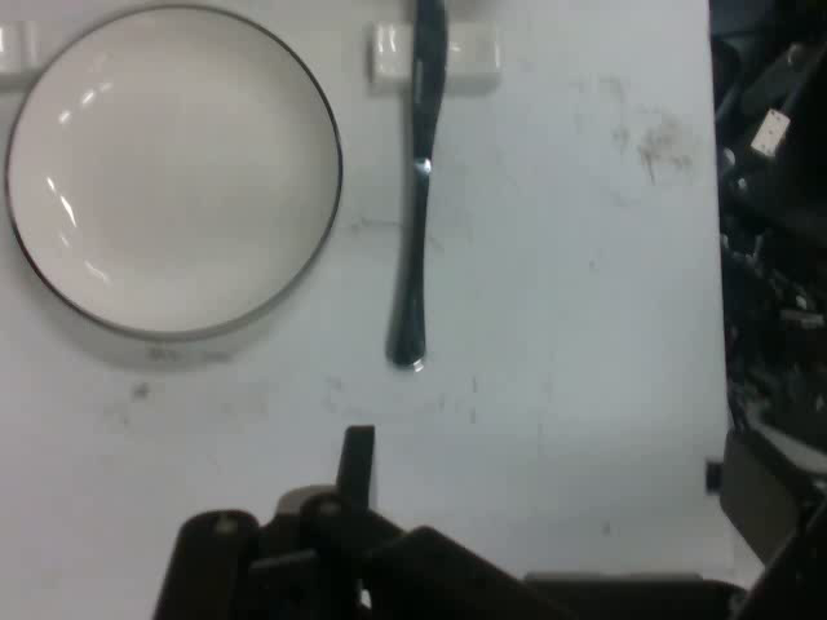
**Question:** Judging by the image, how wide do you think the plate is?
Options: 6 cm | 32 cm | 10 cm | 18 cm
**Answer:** 18 cm

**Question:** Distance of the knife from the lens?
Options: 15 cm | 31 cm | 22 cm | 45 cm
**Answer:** 45 cm

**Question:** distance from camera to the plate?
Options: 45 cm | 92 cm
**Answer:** 45 cm

